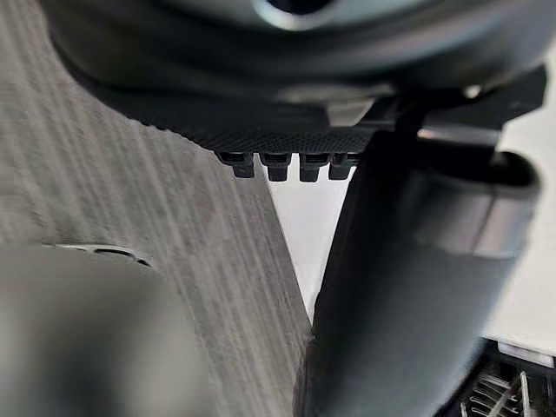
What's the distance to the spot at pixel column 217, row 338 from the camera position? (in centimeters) The spot at pixel column 217, row 338 sits about 66.3 centimeters away.
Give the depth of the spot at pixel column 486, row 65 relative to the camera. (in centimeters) Estimated at 4.0 centimeters.
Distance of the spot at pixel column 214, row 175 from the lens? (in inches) Approximately 25.9 inches.
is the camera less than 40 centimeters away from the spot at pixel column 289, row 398 No.
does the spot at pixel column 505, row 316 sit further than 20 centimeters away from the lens Yes.
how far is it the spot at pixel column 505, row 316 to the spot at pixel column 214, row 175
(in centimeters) approx 62.0 centimeters
